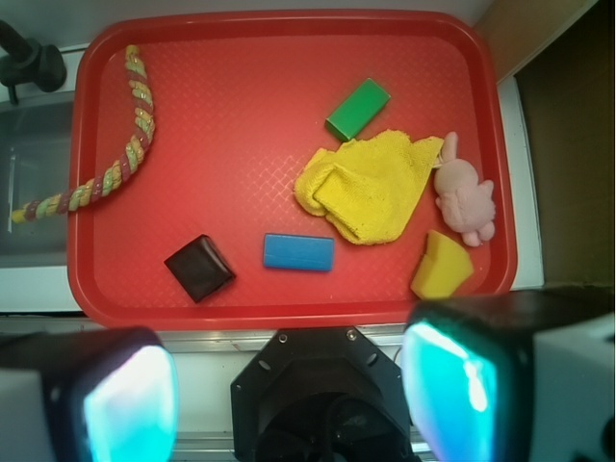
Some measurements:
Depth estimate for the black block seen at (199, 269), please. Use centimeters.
~28.1 centimeters
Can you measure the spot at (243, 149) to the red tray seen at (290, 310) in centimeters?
~15.9 centimeters
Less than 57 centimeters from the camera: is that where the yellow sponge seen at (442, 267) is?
Yep
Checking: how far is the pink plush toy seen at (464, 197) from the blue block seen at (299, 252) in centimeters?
~16.1 centimeters
